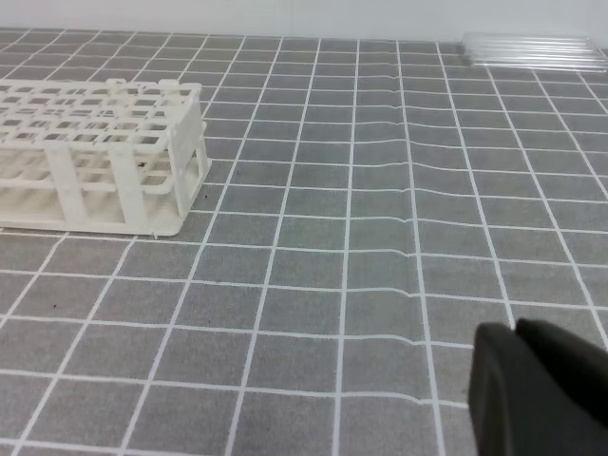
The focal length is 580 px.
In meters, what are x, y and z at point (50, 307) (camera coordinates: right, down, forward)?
(-0.139, 0.036, 0.334)

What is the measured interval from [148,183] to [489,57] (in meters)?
0.445

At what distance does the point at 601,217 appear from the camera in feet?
1.317

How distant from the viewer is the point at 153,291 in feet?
1.127

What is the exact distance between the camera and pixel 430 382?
28.7 cm

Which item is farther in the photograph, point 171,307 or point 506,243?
point 506,243

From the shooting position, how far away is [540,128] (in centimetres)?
51.2

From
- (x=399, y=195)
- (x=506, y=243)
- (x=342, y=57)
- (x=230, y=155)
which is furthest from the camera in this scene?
(x=342, y=57)

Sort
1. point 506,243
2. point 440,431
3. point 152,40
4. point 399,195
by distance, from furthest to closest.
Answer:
point 152,40, point 399,195, point 506,243, point 440,431

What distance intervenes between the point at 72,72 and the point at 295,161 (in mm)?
321

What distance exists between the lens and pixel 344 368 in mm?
294

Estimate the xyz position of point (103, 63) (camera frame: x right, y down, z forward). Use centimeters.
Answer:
(-21.5, -20.4, 65.6)

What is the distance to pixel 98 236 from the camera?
1.276 feet

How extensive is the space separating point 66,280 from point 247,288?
4.34 inches

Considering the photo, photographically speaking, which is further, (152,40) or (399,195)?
(152,40)

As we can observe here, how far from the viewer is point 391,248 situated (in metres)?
0.375

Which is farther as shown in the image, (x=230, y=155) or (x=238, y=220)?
(x=230, y=155)

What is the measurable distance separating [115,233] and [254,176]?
0.117 metres

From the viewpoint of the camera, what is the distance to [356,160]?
468mm

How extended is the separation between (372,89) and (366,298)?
314 mm

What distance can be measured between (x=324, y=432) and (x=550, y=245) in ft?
0.677

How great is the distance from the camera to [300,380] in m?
0.288

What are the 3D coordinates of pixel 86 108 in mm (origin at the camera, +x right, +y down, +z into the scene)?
(-141, -93, 397)
